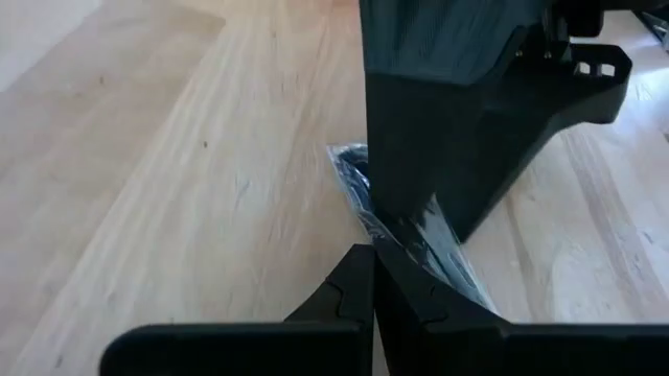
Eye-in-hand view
Q1. Tell me how far into the scene point x=440, y=284 sits, measured from the camera.
A1. 0.073 m

Q2. Please compare point x=284, y=328 and point x=352, y=309 and say which is nearer to the camera.
A2. point x=284, y=328

Q3. Give me the direct distance from point x=352, y=309 to point x=368, y=272.
A3. 0.018 m

Q4. Report the depth value at point x=453, y=295.
A4. 0.068 m

Q5. If I drew a straight line from point x=440, y=284 to point x=431, y=289, how long would it be?
A5. 0.003 m

